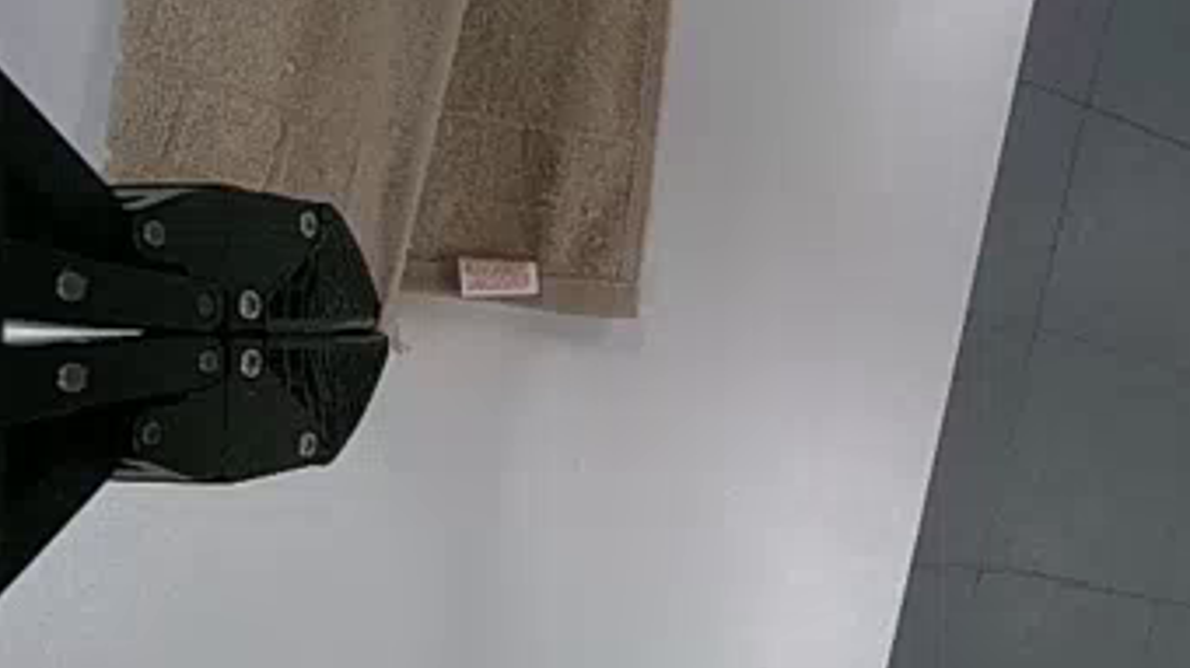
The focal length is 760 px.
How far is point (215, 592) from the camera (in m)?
0.269
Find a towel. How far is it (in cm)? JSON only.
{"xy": [558, 85], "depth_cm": 27.9}
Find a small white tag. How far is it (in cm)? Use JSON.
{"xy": [502, 278], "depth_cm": 27.5}
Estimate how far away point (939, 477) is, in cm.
128.6
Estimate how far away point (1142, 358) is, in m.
1.384
